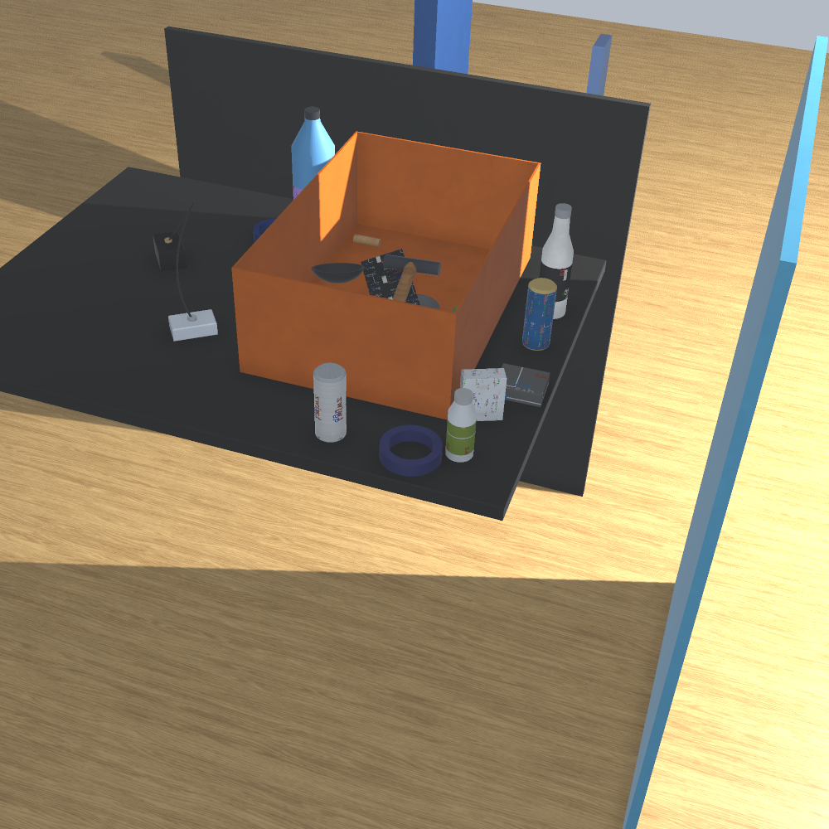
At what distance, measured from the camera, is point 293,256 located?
213.8 cm

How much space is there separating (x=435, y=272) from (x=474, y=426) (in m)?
0.446

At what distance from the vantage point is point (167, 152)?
4766 mm

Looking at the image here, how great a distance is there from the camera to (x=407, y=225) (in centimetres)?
242.5

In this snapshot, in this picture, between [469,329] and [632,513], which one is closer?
[469,329]

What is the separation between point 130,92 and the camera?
5.266 meters

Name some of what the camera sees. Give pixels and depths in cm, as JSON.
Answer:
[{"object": "box", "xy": [486, 391], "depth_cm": 188.9}]

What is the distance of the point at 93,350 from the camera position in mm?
2058

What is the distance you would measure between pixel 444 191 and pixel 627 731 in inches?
50.23

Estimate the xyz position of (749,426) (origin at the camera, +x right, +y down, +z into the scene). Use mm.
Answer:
(456, 16, 1505)

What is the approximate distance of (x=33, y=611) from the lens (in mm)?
2729

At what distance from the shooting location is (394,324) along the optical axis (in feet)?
6.051

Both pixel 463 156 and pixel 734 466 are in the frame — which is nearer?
pixel 734 466

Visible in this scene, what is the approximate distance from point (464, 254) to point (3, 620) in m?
1.438

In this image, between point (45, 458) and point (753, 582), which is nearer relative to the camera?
point (753, 582)

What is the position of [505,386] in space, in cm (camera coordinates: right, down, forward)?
(15.5, -4.7, 188.7)

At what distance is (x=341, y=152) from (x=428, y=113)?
0.414 m

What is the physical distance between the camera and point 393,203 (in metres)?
2.404
